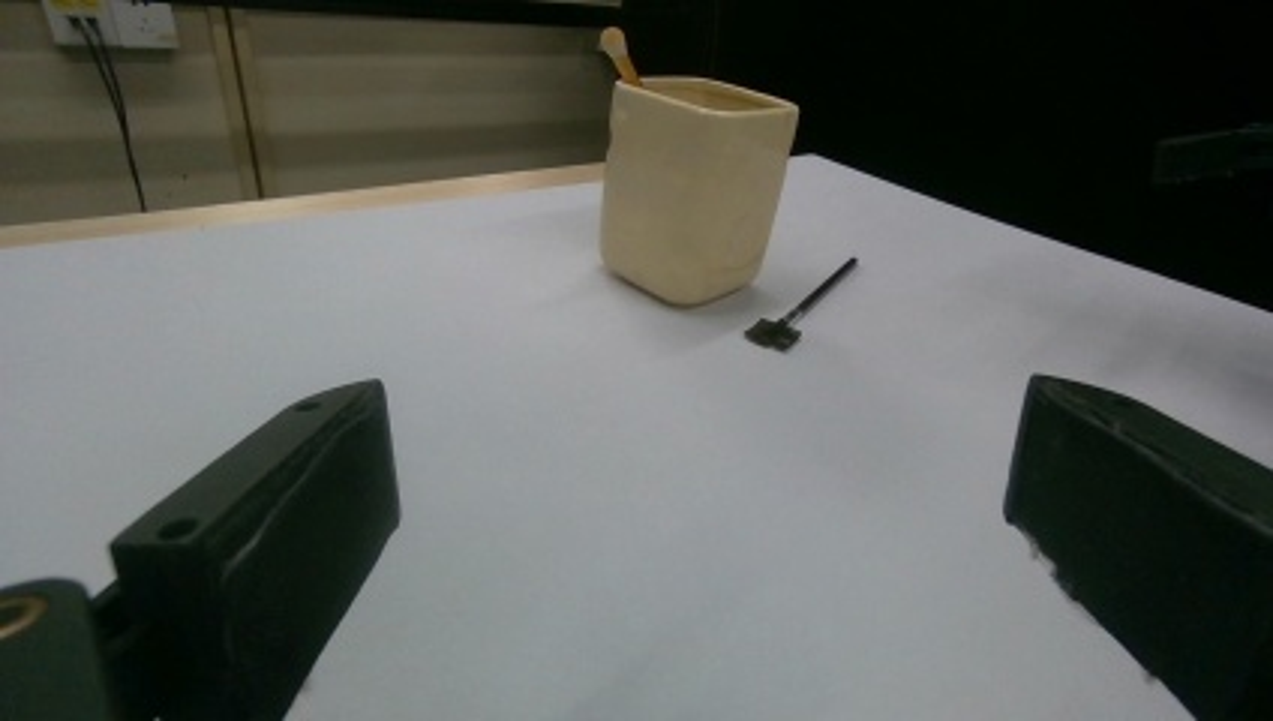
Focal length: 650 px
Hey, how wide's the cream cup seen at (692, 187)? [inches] 3.9 inches.
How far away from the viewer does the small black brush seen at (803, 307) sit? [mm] 393 millimetres.
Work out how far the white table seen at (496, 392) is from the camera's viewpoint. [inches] 11.3 inches.
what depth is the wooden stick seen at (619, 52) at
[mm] 345 millimetres.
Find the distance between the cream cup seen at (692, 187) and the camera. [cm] 33.3 centimetres.
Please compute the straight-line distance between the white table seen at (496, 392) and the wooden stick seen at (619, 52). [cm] 19.4 centimetres.
